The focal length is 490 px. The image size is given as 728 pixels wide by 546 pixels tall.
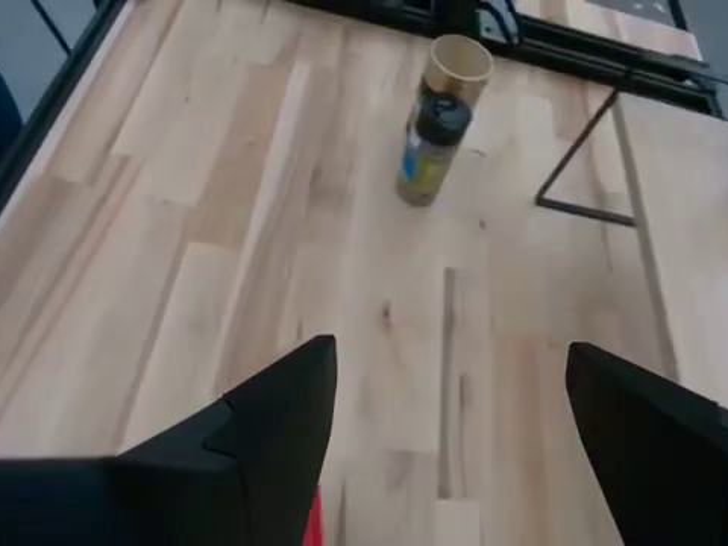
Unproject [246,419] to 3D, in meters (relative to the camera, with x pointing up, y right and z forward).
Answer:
(-0.020, -0.016, 0.069)

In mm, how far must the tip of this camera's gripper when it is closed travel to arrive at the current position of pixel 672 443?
48

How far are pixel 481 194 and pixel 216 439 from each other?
470 mm

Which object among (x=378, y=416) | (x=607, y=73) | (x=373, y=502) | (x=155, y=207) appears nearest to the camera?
(x=373, y=502)

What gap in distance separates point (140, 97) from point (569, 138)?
46.4 centimetres

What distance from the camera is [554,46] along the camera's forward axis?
625mm

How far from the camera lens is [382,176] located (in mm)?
491

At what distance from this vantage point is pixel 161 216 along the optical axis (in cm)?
43.2

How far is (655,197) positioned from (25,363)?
458 mm

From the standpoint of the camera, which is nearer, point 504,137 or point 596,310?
point 596,310

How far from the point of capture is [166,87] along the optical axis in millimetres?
500

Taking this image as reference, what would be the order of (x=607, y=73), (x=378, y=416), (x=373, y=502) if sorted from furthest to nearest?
(x=607, y=73)
(x=378, y=416)
(x=373, y=502)

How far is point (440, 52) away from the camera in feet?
1.42

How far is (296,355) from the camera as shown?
0.10 metres

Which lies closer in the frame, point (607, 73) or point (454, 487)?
point (454, 487)

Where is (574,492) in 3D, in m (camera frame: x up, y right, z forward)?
(-0.172, 0.165, 0.370)

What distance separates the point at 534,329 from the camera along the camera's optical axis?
17.11 inches

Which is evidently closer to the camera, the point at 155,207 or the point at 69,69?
the point at 155,207

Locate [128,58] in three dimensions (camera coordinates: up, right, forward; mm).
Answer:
(214, -233, 510)

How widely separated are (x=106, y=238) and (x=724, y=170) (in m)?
0.50

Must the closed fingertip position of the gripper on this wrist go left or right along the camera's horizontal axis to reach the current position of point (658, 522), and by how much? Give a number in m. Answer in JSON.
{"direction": "right", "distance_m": 0.025}

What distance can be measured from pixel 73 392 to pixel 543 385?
35.8 centimetres

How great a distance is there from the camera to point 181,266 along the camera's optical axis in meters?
0.41

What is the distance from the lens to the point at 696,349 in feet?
0.91

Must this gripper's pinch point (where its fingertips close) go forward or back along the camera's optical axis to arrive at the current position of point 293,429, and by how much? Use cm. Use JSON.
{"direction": "back", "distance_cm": 3.0}

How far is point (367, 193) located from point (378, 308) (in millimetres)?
121

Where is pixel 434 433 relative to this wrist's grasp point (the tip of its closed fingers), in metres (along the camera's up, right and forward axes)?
(-0.105, 0.035, 0.270)
